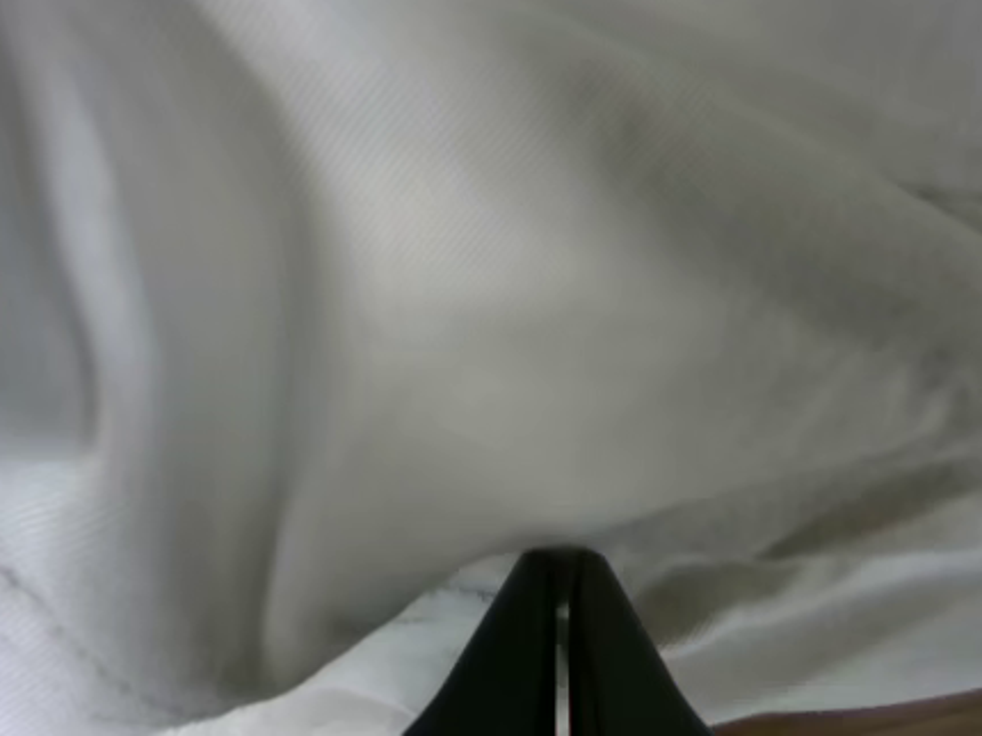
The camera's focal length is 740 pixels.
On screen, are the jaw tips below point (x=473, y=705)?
No
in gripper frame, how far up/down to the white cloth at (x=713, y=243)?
Up: 44 millimeters
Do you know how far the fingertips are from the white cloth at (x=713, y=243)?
Roughly 48 millimeters
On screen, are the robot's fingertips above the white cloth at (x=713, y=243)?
No
